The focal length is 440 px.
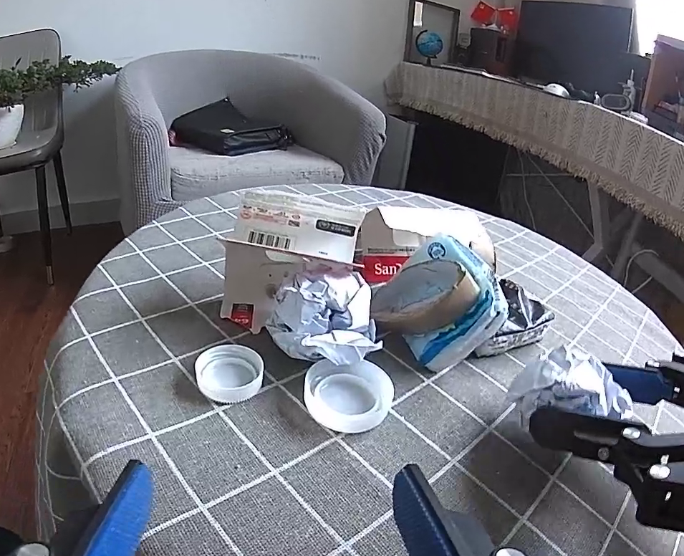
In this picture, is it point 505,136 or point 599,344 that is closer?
point 599,344

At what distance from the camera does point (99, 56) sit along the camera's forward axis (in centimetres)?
126.9

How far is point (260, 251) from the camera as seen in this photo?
0.821 feet

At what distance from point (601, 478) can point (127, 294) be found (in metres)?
0.284

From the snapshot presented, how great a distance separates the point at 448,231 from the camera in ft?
0.912

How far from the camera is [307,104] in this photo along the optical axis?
1.318 metres

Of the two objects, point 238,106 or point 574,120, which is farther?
point 238,106

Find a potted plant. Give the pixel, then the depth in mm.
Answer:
(1, 110), 950 mm

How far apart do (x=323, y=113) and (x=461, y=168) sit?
0.668 metres

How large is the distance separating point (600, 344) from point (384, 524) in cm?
23.5

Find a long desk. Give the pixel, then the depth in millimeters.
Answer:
(596, 132), 874 millimeters

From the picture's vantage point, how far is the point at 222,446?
0.528ft

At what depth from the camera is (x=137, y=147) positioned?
897 millimetres

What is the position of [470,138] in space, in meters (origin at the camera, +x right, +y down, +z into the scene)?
(0.518, -0.559, 1.637)

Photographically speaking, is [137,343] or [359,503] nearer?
[359,503]

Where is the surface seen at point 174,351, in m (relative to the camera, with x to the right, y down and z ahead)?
(-0.084, 0.036, 0.208)

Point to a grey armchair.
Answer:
[245, 117]

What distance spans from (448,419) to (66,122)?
164.4 centimetres

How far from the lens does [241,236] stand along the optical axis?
0.260 meters

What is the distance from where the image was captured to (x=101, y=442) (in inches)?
5.73
